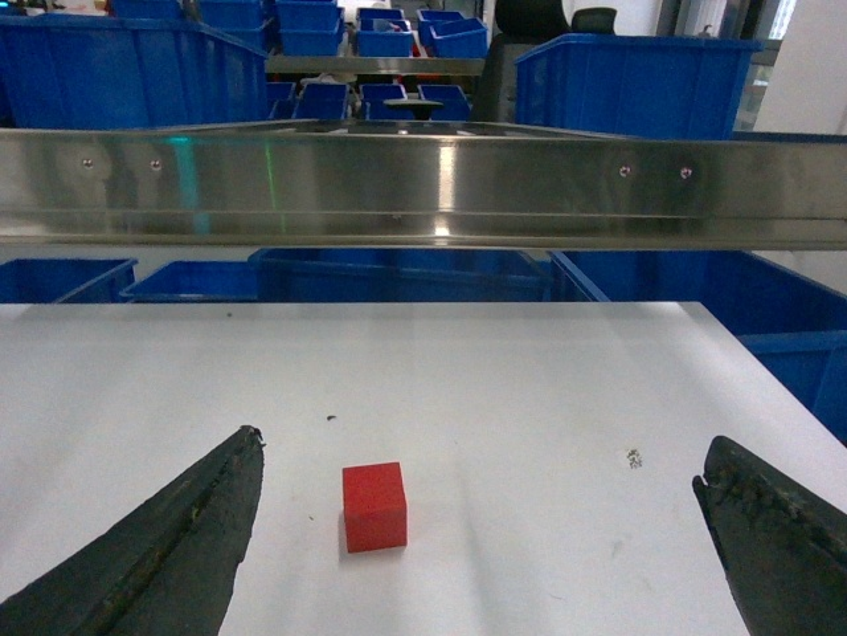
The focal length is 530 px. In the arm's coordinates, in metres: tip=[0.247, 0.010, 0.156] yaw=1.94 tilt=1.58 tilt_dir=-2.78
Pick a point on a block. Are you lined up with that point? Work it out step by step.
Block: pixel (373, 504)
Where the gripper would land, going straight down: below the picture
Error right in the picture ≈ -0.039 m
Error up in the picture ≈ 0.130 m
Picture right, in the arm's axes = (cos(yaw), sin(yaw)) = (cos(1.94), sin(1.94)) = (-0.361, 0.933)
Picture up, in the arm's axes = (-sin(yaw), cos(yaw)) = (-0.933, -0.361)
Move = error right × picture right + error up × picture up = -0.039 × (-0.361, 0.933) + 0.130 × (-0.933, -0.361) = (-0.107, -0.083) m
Target = tip + move = (0.247, 0.010) + (-0.107, -0.083) = (0.140, -0.073) m
Length of the move = √((-0.107)² + (-0.083)²) = 0.135 m
Lined up (within 0.02 m)? 0.135 ≥ 0.02, so no
